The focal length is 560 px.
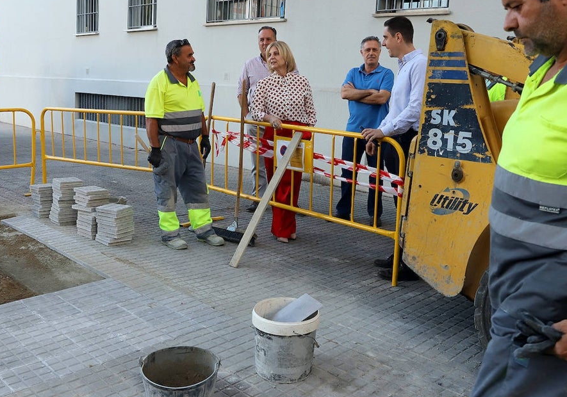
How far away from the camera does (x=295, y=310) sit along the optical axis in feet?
11.4

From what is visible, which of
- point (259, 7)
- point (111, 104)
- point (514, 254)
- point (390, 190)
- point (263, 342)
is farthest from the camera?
point (111, 104)

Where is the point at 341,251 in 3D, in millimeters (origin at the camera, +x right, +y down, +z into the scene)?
(623, 578, 6072)

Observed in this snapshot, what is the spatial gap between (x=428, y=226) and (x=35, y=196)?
5.08 metres

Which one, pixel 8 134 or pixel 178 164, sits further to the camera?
pixel 8 134

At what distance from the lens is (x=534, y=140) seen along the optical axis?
1568 millimetres

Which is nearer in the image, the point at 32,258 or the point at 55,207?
the point at 32,258

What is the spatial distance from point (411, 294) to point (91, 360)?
2729 millimetres

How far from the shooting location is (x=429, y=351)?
3.89 meters

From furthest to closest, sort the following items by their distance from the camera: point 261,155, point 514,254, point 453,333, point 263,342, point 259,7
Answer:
1. point 259,7
2. point 261,155
3. point 453,333
4. point 263,342
5. point 514,254

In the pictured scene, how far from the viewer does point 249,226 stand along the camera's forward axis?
5552 mm

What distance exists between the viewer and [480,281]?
3.63 meters

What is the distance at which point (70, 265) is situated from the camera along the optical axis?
17.7 feet

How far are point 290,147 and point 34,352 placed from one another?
9.70 ft

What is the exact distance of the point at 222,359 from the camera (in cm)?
367

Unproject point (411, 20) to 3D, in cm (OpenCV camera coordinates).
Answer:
(187, -260, 818)

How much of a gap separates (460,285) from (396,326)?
28.8 inches

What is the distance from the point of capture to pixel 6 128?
17519 millimetres

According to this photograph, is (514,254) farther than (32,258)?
No

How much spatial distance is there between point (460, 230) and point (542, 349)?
7.50 ft

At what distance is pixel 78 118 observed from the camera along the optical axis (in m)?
15.5

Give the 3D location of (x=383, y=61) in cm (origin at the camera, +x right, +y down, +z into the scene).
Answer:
(151, -207, 851)

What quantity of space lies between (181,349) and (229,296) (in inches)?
61.8
